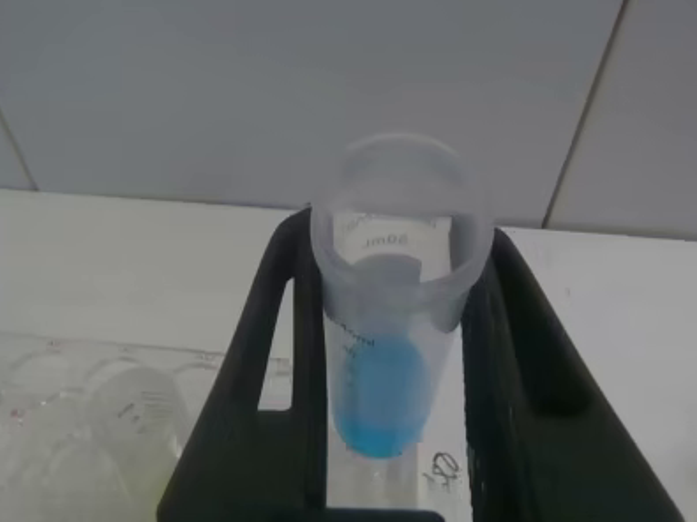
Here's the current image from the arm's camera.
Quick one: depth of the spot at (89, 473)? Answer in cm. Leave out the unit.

29.5

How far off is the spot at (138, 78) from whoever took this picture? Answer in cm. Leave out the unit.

37.4

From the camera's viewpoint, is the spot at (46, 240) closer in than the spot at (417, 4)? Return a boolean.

false

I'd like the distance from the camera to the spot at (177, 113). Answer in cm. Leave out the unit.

39.2

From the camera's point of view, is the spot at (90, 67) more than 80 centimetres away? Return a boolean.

false

